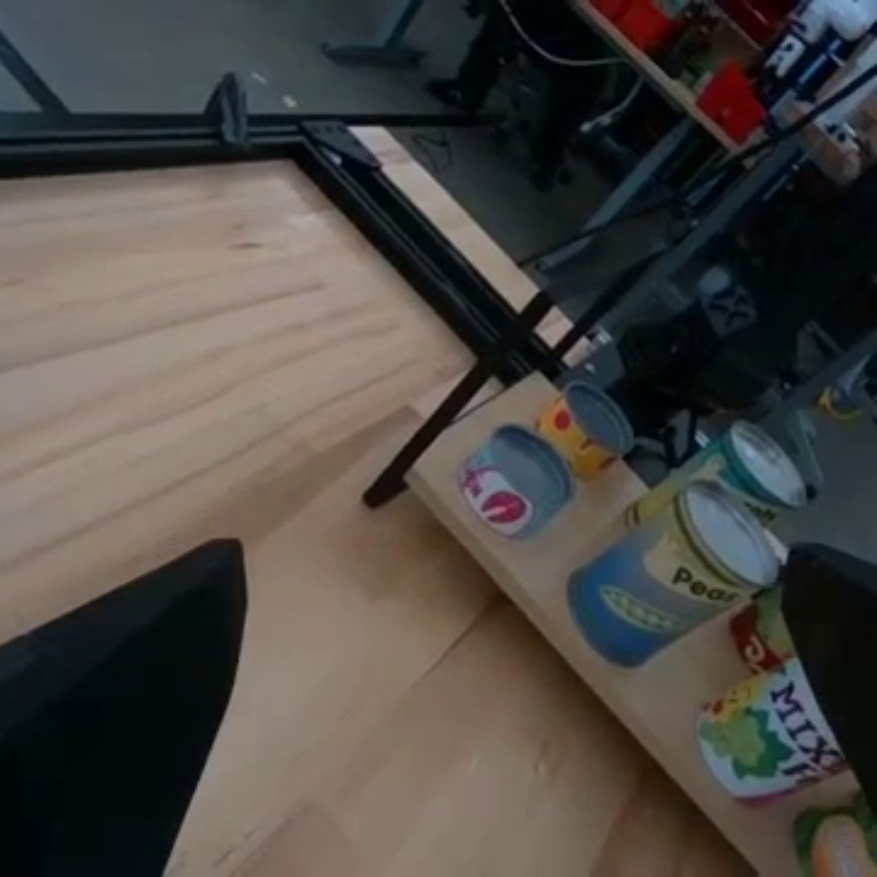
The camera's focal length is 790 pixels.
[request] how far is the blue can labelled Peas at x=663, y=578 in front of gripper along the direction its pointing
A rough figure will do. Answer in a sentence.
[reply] The forward offset of the blue can labelled Peas at x=663, y=578 from the gripper's fingertips along the gripper's axis is 27 centimeters.
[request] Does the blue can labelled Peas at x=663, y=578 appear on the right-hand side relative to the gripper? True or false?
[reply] True
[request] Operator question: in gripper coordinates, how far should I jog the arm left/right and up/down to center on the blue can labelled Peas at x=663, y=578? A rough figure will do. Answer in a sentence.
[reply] To center the blue can labelled Peas at x=663, y=578 on the tool axis, the gripper moves 10 centimeters to the right and 15 centimeters down.
